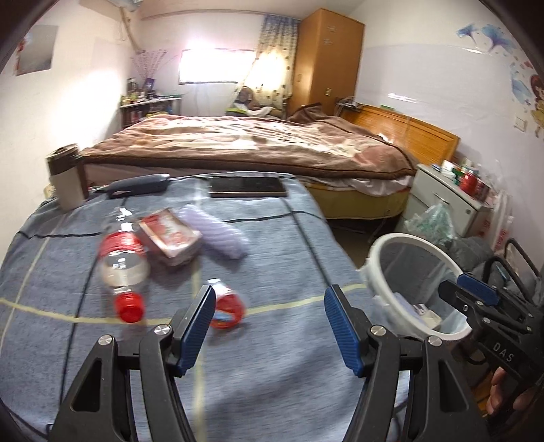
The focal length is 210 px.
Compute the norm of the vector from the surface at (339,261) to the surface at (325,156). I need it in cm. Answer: Looks like 77.1 centimetres.
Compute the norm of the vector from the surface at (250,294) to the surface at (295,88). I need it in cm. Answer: Looks like 265.9 centimetres.
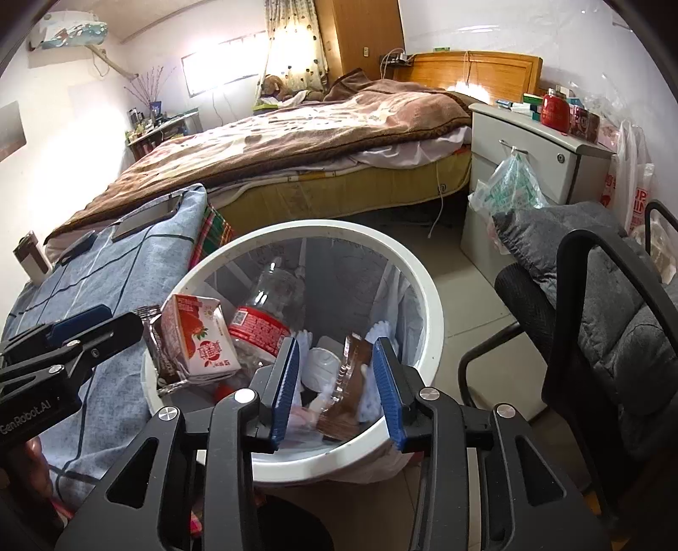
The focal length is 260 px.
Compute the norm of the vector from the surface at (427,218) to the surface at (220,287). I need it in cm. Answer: Looks like 90.3 centimetres.
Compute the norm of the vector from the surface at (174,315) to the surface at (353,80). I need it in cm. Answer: Looks like 212.8 centimetres.
